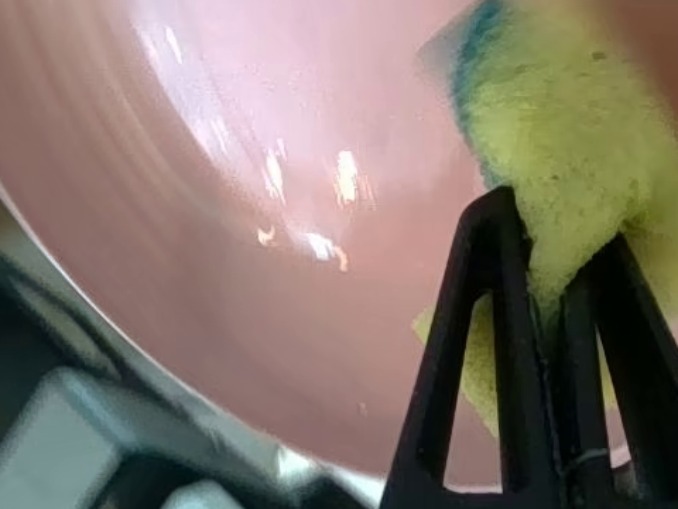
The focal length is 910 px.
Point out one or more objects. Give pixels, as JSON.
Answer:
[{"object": "yellow sponge", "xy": [581, 136]}]

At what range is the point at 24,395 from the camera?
0.462 meters

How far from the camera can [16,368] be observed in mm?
467

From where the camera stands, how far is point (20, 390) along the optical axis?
0.464 metres

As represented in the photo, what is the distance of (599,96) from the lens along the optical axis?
0.392ft

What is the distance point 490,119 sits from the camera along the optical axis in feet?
0.426

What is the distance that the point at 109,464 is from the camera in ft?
1.430

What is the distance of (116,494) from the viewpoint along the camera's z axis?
43.7 centimetres

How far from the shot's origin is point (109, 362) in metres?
0.477
